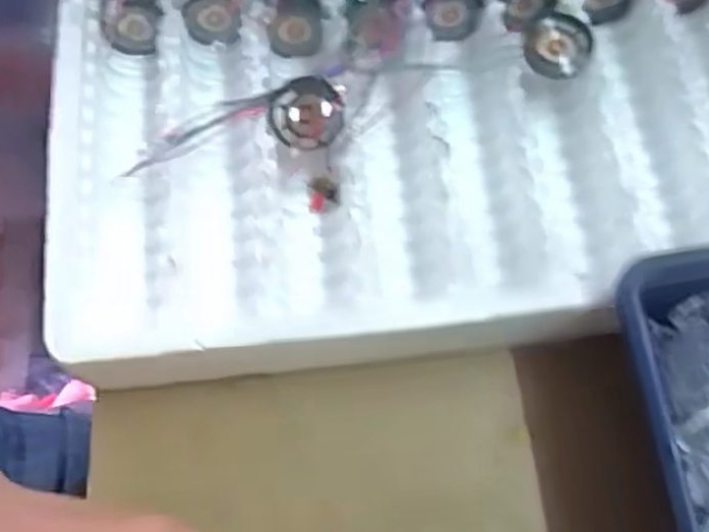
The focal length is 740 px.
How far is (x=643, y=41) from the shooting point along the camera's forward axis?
304mm

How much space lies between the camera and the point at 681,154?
0.28 m

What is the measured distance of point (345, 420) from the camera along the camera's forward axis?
0.27m

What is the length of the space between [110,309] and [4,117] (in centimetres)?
85.7

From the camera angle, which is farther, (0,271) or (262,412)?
(0,271)

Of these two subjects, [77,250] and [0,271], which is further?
[0,271]

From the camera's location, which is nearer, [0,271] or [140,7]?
[140,7]

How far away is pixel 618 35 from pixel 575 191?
78mm

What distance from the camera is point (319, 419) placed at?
27.0cm

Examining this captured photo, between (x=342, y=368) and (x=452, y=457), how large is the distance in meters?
0.05

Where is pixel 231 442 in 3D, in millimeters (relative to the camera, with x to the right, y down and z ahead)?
(-44, 64, 266)

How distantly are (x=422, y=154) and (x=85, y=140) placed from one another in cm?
12.9

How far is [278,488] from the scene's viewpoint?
26.2 cm

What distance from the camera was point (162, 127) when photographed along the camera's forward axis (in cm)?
28.7

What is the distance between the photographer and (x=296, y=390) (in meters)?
0.27

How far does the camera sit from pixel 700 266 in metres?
0.23

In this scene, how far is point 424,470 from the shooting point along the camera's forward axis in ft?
0.86

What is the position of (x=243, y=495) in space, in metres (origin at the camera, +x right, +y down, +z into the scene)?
(-0.039, 0.081, 0.260)

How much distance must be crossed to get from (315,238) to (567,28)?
12.9 cm

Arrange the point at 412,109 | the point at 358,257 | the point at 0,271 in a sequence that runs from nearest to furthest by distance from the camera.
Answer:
the point at 358,257
the point at 412,109
the point at 0,271

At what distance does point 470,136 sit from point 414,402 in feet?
0.37

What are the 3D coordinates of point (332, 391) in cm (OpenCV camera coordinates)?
(-0.8, 4.6, 27.3)

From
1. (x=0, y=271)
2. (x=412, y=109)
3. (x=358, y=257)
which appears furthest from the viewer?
(x=0, y=271)
